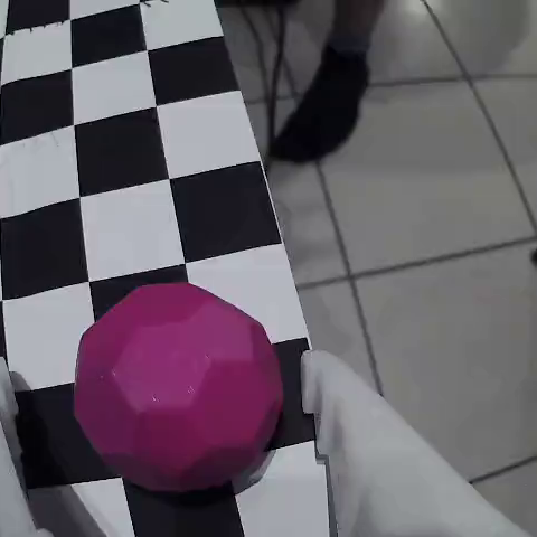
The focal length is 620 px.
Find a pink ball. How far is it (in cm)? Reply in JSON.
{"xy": [178, 380], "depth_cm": 8.3}
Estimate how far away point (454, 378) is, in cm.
81.6
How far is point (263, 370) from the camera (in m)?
0.090
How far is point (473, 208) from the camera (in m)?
0.924
